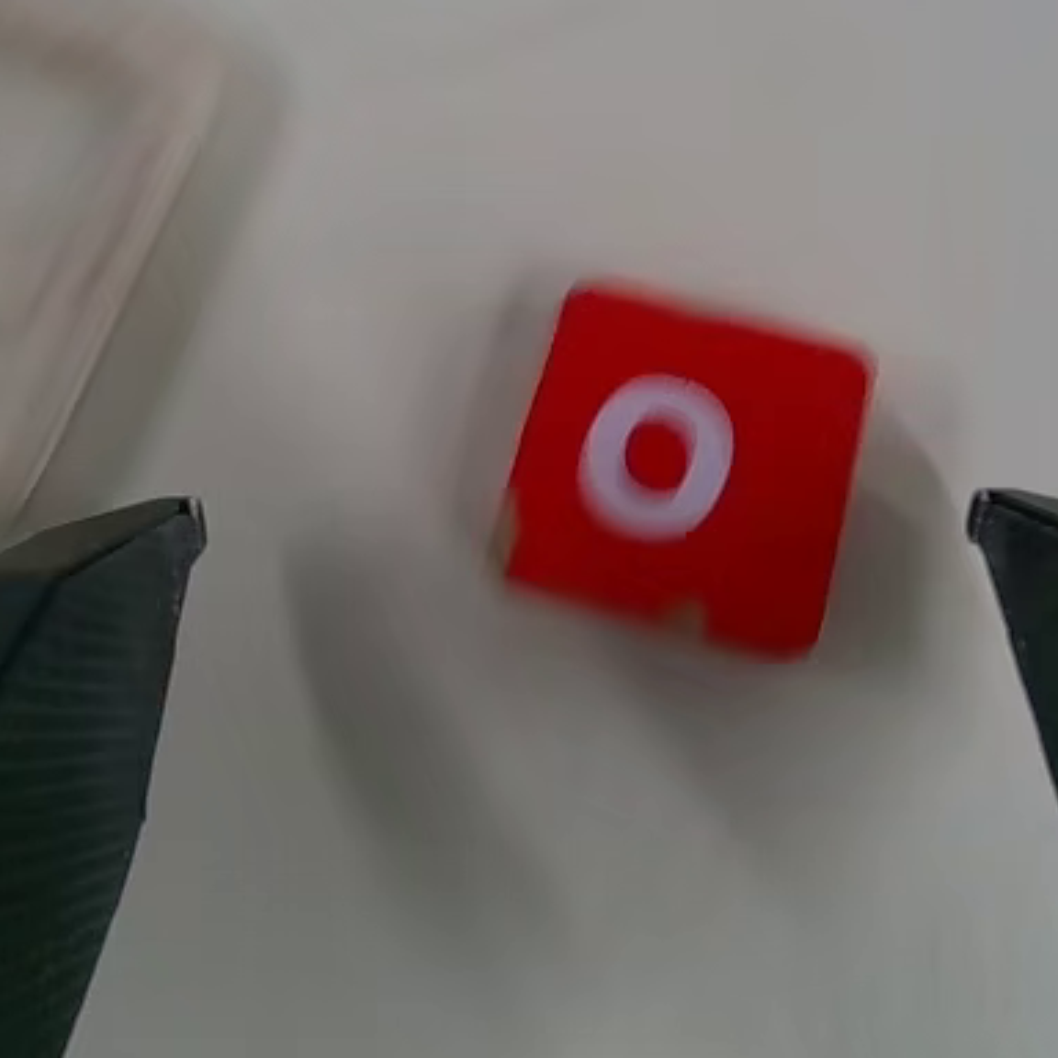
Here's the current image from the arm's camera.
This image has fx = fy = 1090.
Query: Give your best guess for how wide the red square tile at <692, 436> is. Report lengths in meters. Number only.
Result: 0.036
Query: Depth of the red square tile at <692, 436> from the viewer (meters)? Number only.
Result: 0.121
